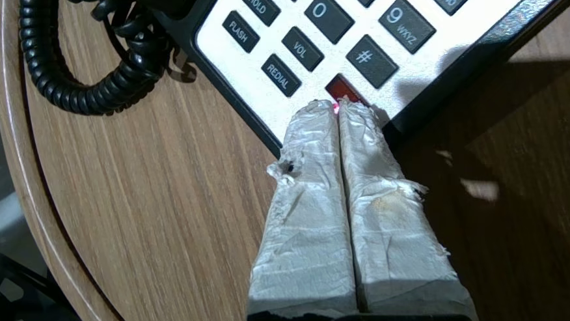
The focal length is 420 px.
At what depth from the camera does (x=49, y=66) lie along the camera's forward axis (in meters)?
0.236

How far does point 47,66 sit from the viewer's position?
0.235m

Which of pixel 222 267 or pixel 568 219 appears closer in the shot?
pixel 568 219

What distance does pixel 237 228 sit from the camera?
0.680ft

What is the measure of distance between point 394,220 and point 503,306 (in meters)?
0.121

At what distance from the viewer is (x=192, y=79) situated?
204 millimetres

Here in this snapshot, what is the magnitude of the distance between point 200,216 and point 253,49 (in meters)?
0.098

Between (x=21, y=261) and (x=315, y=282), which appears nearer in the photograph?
(x=315, y=282)

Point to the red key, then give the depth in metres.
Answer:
(345,90), 0.141 metres

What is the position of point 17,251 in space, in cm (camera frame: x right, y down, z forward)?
(-31.0, 10.5, 49.4)

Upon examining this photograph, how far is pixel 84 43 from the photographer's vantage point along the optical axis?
235 millimetres

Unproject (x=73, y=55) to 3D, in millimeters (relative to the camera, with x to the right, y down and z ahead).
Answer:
(-122, -60, 240)

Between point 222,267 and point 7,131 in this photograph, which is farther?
point 7,131

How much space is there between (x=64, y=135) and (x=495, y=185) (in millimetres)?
232

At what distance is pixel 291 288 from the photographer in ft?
0.212

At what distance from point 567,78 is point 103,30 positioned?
0.719 feet

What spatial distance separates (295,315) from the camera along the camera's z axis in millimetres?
63

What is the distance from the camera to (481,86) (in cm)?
15.1
